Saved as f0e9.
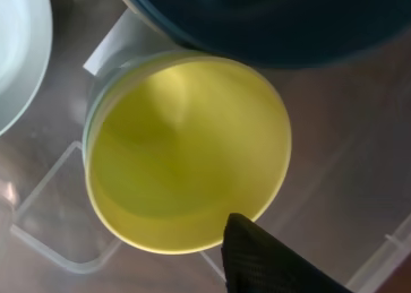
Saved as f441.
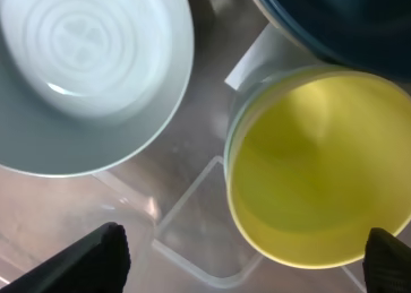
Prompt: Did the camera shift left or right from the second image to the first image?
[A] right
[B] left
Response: A

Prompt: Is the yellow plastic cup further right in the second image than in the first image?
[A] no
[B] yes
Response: B

